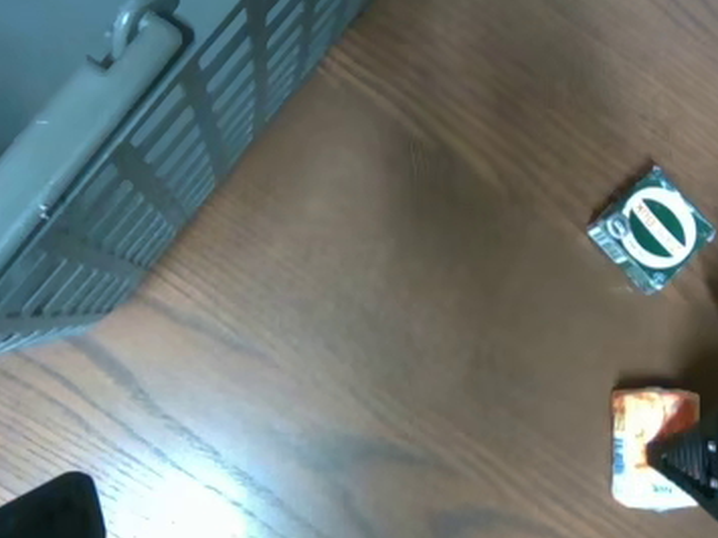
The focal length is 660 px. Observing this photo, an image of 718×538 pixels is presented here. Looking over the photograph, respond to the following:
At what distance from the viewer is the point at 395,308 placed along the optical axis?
1.465ft

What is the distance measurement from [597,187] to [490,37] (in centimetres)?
13.5

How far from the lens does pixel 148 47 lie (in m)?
0.178

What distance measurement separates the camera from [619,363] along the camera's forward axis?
1.479 ft

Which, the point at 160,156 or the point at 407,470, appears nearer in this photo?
the point at 160,156

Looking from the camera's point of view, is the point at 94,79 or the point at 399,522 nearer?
the point at 94,79

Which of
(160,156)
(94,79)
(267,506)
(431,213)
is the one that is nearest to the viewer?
(94,79)

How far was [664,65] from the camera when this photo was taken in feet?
1.591

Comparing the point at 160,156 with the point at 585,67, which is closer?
the point at 160,156

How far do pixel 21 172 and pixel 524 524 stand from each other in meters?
0.381

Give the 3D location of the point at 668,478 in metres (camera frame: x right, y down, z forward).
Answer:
(0.195, 0.132, 0.396)

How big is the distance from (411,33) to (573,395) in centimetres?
28.2

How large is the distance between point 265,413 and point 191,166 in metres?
0.179

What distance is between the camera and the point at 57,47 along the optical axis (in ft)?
1.464

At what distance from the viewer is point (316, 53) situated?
412 mm

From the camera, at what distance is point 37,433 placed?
0.422m

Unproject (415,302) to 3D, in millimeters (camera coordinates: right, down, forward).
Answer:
(39, 23, 448)

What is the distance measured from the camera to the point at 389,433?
0.435 m

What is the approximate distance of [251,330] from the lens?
1.438 ft

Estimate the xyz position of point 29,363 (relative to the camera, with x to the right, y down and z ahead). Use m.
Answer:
(-0.206, 0.059, 0.427)

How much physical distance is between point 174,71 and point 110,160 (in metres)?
0.040

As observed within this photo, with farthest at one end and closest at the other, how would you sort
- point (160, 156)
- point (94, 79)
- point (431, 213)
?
1. point (431, 213)
2. point (160, 156)
3. point (94, 79)

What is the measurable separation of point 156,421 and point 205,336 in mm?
61
